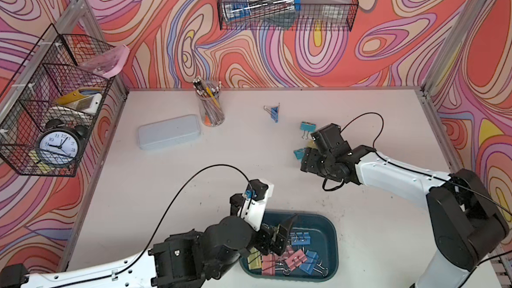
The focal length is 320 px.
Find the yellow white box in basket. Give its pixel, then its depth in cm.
(87, 99), 75.9 cm
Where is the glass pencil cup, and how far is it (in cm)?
(212, 105), 105.4 cm
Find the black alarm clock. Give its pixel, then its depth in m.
(59, 145), 0.690 m
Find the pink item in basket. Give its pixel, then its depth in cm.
(108, 63), 78.5 cm
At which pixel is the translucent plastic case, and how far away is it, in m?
(169, 132), 1.086 m
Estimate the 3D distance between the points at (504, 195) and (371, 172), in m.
0.53
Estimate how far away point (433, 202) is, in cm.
48.1
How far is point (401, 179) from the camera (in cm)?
56.3
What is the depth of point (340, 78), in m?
1.24
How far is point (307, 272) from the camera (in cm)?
80.2
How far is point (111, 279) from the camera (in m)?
0.47
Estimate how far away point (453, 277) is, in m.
0.54
